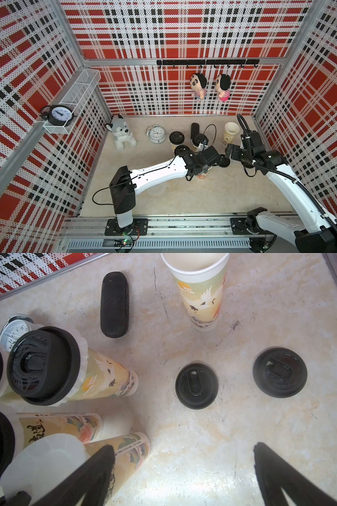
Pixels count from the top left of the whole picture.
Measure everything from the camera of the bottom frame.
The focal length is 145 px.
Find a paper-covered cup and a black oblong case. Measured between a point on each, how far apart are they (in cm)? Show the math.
Paper-covered cup: at (47, 458), depth: about 14.9 cm
Black oblong case: at (115, 304), depth: about 34.9 cm
Offset across the image: about 23.7 cm
Depth offset = 34.9 - 14.9 = 20.0 cm
Straight-line distance = sqrt(offset across the image^2 + depth offset^2) = sqrt(23.7^2 + 20.0^2) = 31.0 cm
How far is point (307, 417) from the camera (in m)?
0.264
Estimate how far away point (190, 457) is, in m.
0.291
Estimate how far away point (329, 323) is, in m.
0.282
